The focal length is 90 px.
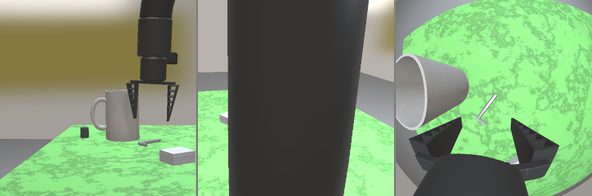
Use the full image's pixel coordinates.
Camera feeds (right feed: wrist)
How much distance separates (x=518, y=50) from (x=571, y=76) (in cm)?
13.5

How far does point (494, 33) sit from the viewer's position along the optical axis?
156mm

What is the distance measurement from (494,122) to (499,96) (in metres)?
0.055

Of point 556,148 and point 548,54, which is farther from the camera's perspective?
point 548,54

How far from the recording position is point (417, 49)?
0.165 meters

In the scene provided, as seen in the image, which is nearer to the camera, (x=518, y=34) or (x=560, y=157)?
(x=518, y=34)

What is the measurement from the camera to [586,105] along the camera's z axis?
16.7 cm

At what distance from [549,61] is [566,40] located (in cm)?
8.6

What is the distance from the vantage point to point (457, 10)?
147 millimetres

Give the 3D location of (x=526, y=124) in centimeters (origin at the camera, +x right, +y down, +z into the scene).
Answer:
(6.6, 5.5, 18.1)

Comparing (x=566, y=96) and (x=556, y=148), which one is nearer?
(x=556, y=148)

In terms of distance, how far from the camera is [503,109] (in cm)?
17.8

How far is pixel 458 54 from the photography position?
16.6 centimetres

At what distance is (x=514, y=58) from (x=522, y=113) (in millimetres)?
107

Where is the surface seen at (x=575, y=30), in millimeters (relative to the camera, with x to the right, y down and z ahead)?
(217, -179, 137)

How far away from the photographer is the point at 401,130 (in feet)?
4.196

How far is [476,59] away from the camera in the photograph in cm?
16.6
